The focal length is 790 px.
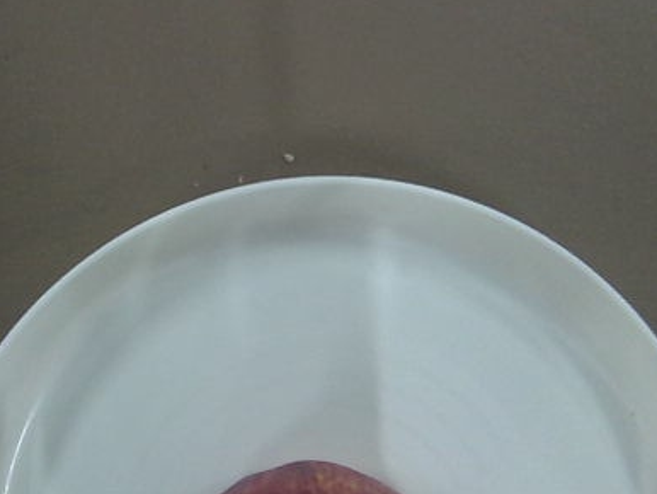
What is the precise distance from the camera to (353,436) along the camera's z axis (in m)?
0.192

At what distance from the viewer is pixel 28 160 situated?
7.52 inches

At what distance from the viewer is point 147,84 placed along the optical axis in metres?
0.193

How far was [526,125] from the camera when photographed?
201 mm

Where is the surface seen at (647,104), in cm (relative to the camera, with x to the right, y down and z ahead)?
(8.0, -3.6, 20.4)

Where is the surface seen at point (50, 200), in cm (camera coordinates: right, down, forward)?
(-6.9, -1.2, 19.2)

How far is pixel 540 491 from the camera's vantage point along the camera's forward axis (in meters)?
0.196

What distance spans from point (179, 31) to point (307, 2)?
0.107 feet

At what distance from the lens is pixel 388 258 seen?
7.45 inches

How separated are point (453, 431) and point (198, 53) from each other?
0.366 feet

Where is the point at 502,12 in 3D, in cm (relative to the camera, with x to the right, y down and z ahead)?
(4.3, -5.9, 20.0)

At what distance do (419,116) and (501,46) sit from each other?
27mm

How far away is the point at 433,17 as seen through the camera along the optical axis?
19.9cm

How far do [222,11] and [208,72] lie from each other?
0.016m

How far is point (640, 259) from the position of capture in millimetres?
204

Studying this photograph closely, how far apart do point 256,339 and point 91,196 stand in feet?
0.178

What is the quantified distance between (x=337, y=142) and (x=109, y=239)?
0.062 meters

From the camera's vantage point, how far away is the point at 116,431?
187 millimetres
